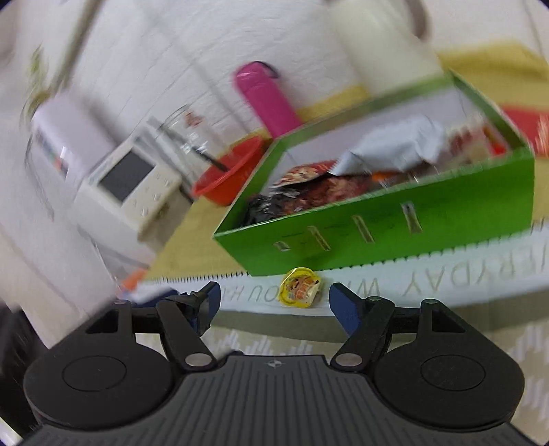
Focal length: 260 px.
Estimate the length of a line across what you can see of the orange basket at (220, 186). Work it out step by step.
Actual size: about 15.4 cm
Edges: (208, 198), (261, 137)
Size in pixels = sqrt((261 - 208)^2 + (198 - 137)^2) = 81 px
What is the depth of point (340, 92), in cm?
41.3
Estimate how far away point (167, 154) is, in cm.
68.6
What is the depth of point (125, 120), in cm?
64.0
